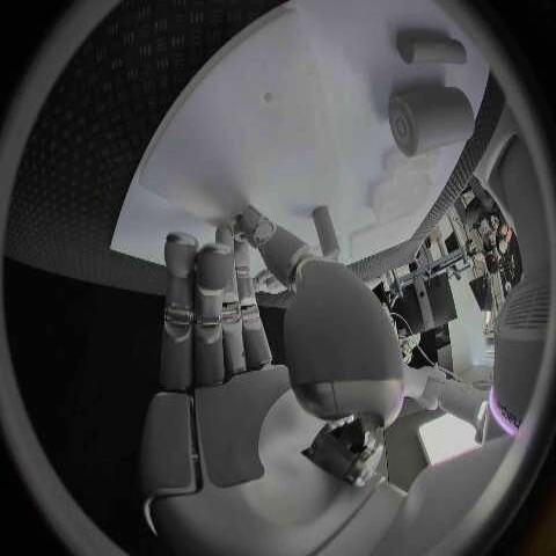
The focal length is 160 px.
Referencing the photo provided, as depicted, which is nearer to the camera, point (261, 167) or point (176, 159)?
point (176, 159)

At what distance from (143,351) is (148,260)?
171 mm

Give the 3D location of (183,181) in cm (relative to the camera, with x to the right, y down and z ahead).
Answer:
(-5.5, -4.7, 7.7)

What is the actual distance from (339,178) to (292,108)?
2.79 inches

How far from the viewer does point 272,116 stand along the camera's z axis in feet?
0.202

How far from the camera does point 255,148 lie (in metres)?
0.075

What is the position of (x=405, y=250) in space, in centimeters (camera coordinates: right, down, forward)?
(41.4, -6.6, 38.0)

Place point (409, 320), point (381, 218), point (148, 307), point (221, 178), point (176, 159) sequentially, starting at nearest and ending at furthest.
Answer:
point (176, 159) < point (221, 178) < point (381, 218) < point (148, 307) < point (409, 320)

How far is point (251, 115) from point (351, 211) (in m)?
0.145

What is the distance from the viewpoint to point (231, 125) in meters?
0.060

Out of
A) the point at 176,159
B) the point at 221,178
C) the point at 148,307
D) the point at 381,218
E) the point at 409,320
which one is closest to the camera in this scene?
the point at 176,159

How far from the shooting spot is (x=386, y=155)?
0.314ft

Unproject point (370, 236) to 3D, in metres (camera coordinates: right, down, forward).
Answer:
(0.162, -0.055, 0.229)

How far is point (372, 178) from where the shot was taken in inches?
4.67

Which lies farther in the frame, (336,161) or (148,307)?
(148,307)

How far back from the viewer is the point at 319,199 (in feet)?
0.408

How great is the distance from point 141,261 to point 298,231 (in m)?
0.210

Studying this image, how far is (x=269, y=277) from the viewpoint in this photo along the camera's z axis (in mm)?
258

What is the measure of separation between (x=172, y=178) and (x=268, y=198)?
0.068 m

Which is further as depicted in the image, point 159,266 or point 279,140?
point 159,266

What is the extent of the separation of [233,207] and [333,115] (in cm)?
8.5

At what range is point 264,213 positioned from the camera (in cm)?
12.3

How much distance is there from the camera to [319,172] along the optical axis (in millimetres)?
100
